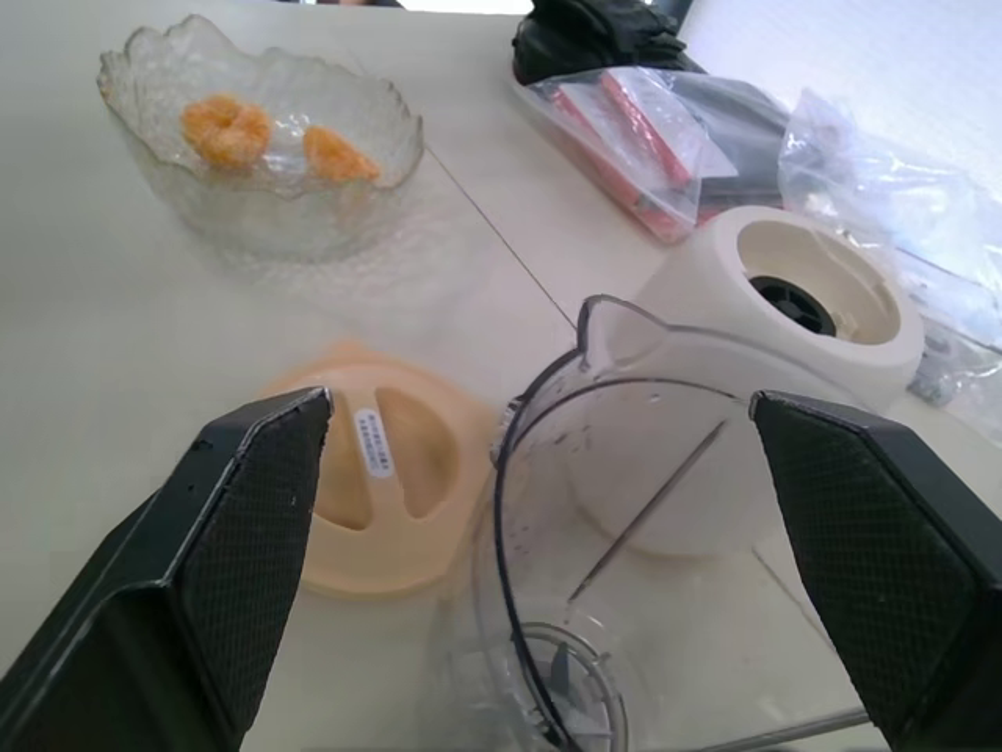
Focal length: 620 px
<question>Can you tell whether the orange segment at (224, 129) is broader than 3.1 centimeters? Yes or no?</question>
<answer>Yes.</answer>
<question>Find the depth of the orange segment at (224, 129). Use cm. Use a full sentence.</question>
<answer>The z-distance from the camera to the orange segment at (224, 129) is 37.9 centimeters.</answer>
